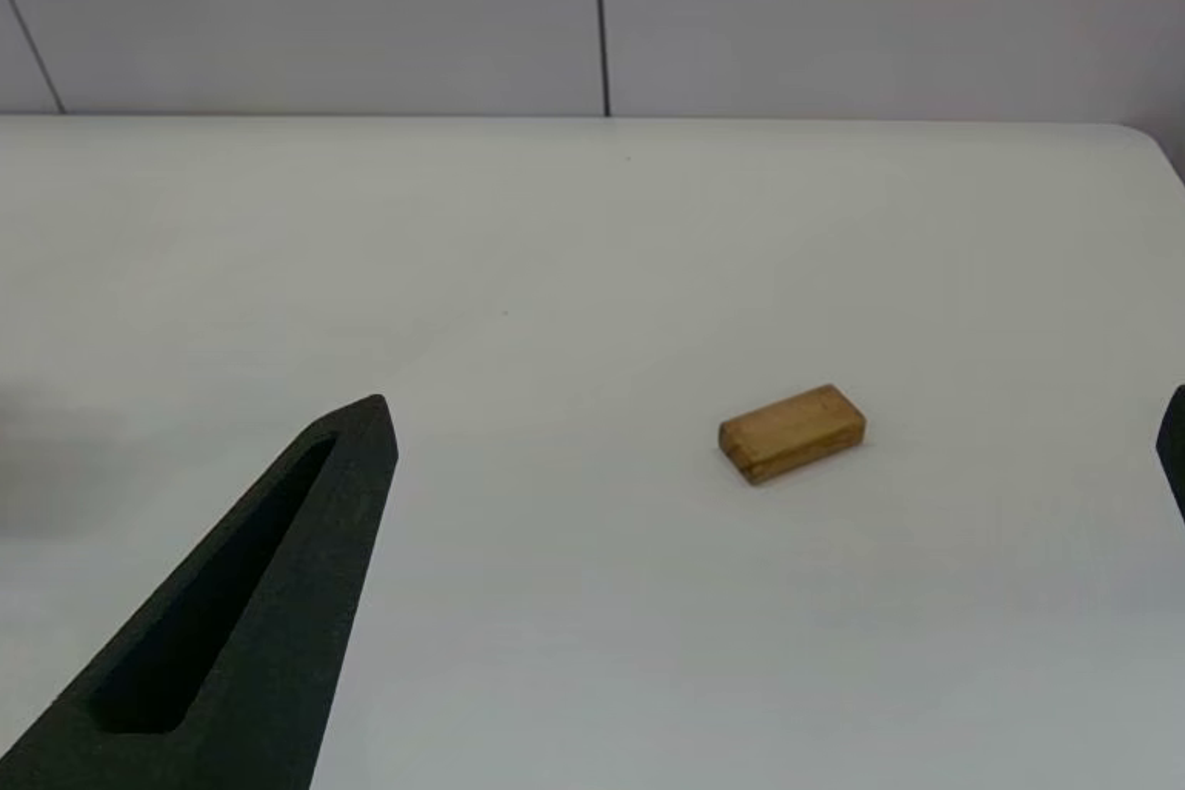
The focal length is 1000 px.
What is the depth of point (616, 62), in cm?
68.5
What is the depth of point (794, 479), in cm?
43.9
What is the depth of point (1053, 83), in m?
0.685
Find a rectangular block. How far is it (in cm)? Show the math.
Pixel: (799, 430)
Edges: (728, 458), (855, 407)
Span in pixels = √((855 - 728)² + (458 - 407)²) = 137 px
True span ≈ 6.4 cm
Depth = focal length · true span / span in pixels = 1000 · 6.4 / 137 = 46.7 cm
